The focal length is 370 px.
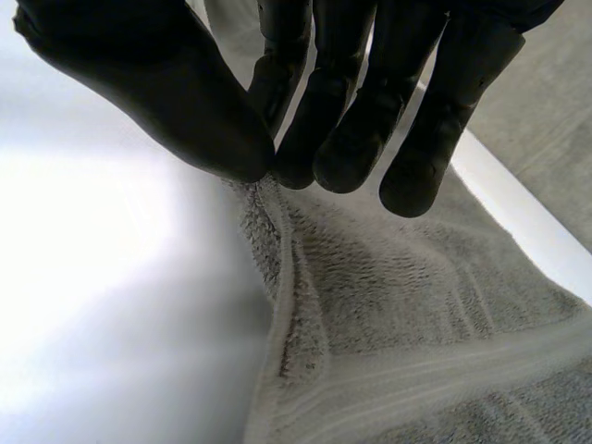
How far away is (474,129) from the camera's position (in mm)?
686

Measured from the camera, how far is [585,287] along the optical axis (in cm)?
44.9

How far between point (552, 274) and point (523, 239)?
5.3cm

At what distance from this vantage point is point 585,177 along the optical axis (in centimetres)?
55.2

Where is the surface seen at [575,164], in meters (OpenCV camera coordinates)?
(0.441, -0.085, 0.562)

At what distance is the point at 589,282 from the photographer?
46.9cm

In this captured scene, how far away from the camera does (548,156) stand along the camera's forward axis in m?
0.590

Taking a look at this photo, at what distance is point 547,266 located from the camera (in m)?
0.440

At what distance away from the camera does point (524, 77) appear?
61.5cm

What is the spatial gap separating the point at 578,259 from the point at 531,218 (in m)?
0.080

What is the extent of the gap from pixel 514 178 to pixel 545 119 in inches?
4.10

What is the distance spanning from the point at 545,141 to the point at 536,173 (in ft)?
0.172

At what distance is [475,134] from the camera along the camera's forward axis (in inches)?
26.95

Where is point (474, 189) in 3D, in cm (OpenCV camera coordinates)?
(24.6, -4.0, 49.3)

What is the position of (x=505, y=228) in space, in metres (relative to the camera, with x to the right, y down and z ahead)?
(0.265, 0.013, 0.451)

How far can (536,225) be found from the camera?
521 mm

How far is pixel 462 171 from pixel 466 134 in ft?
0.610
